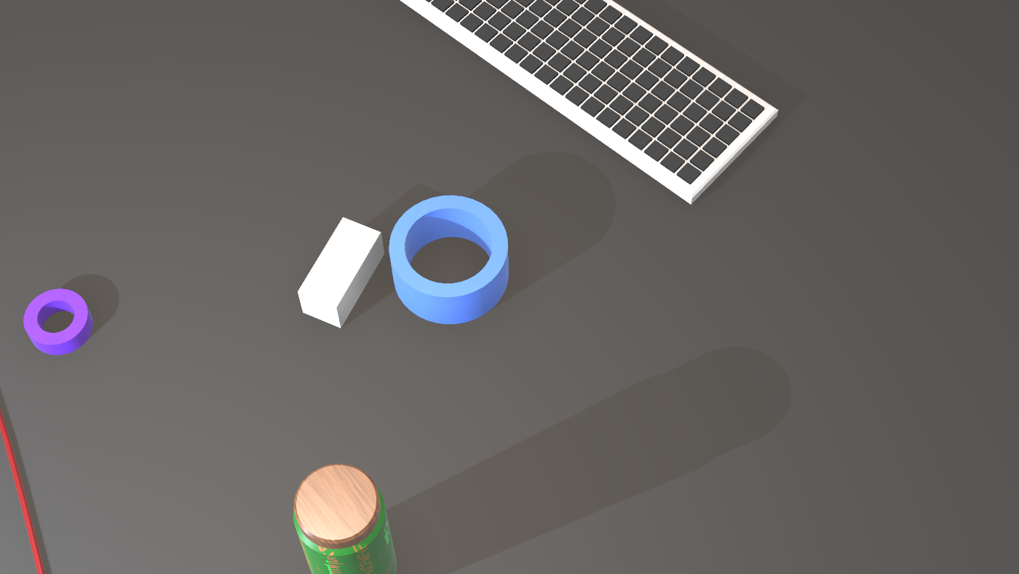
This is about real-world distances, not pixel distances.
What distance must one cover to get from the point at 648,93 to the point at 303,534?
1.845 feet

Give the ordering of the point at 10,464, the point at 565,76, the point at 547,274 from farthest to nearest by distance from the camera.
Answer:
the point at 565,76 → the point at 547,274 → the point at 10,464

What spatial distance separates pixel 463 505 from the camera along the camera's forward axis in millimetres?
1305

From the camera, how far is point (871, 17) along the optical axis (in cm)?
155.1

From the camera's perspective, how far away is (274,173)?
1469 mm

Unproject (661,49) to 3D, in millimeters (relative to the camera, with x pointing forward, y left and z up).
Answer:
(1514, -145, 226)

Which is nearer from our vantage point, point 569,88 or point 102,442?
point 102,442

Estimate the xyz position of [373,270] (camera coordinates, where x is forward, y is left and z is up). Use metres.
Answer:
(1.413, 0.120, 0.015)

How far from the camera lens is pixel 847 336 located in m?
1.377

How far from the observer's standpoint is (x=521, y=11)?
5.054ft

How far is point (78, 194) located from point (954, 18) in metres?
0.852

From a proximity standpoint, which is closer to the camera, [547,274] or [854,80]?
[547,274]

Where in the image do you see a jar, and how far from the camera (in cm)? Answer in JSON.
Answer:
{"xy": [343, 523], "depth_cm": 114.6}

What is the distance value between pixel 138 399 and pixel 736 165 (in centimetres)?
57.6

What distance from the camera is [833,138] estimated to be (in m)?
1.481

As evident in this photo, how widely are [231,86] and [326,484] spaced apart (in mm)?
508

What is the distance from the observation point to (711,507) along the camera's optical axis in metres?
1.301

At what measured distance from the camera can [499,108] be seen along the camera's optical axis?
4.929ft
